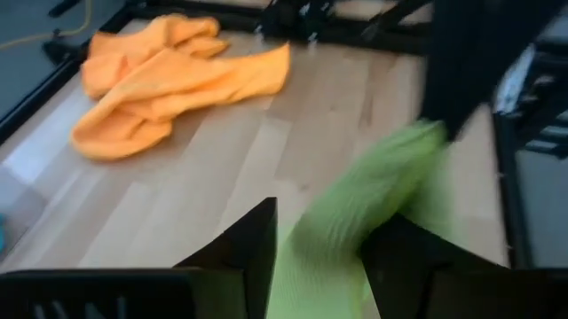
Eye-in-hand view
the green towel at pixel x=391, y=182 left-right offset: 0.02 m right
